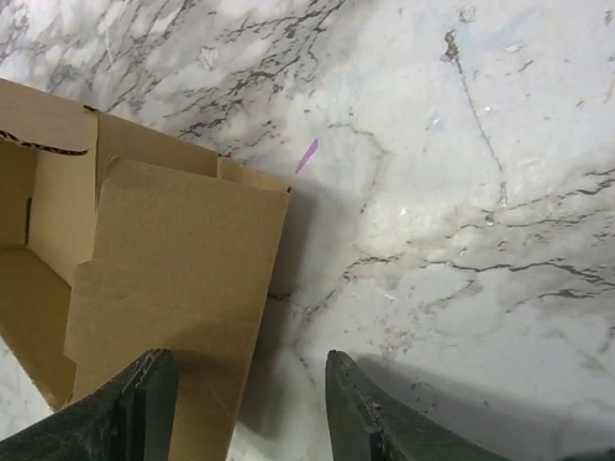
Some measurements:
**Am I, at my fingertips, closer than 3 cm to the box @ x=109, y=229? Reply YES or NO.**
NO.

